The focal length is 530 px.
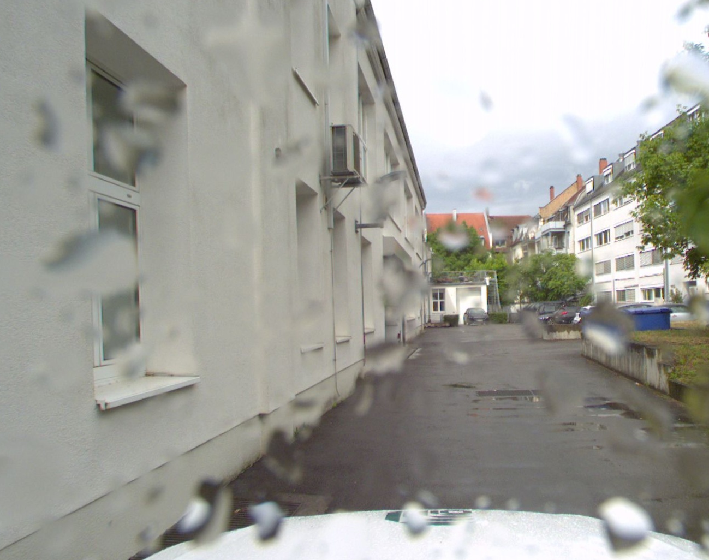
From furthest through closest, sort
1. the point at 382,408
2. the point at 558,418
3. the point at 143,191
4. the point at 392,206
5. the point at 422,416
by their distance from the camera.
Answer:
the point at 392,206 > the point at 382,408 > the point at 422,416 > the point at 558,418 > the point at 143,191

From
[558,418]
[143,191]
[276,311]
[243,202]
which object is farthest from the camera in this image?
[558,418]

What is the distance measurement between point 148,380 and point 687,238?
35.5 ft

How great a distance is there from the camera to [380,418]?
7657mm

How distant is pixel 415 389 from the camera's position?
34.1 ft

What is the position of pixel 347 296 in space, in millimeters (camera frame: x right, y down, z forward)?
(-91, 327, 10231)

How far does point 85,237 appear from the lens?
3203 millimetres

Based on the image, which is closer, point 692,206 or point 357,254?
point 692,206

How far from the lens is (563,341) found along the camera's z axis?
20367 mm

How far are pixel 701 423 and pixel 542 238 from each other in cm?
6794

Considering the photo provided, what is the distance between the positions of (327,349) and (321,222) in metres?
1.98

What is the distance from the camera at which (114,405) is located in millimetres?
3259

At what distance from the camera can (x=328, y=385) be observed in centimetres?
853

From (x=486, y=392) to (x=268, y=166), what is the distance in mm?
6084

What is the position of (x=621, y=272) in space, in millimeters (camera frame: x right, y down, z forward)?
(25470, -780, 47889)

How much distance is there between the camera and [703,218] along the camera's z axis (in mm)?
9643

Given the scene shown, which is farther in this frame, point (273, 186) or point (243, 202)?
point (273, 186)

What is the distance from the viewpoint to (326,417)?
7.70 m

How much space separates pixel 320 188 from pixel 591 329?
10.1 m

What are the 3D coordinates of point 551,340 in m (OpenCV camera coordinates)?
(8.31, 2.50, 21.35)

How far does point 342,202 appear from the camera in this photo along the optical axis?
998 centimetres

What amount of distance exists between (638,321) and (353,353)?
9243 millimetres
